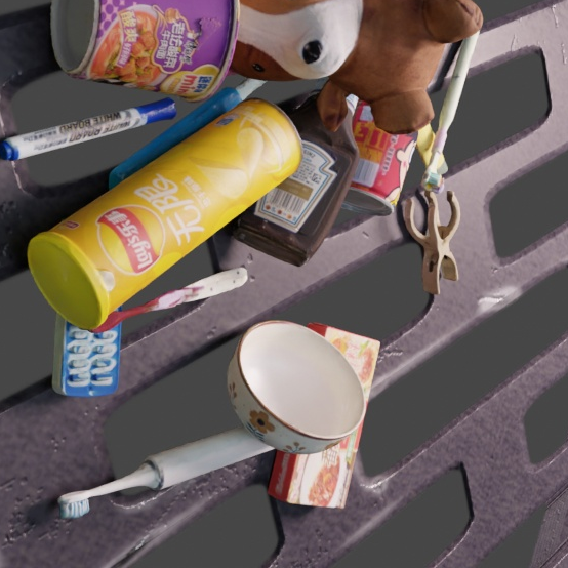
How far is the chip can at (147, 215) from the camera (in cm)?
66.1
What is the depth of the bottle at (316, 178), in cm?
77.0
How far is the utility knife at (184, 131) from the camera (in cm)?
73.1
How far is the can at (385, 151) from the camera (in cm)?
81.4
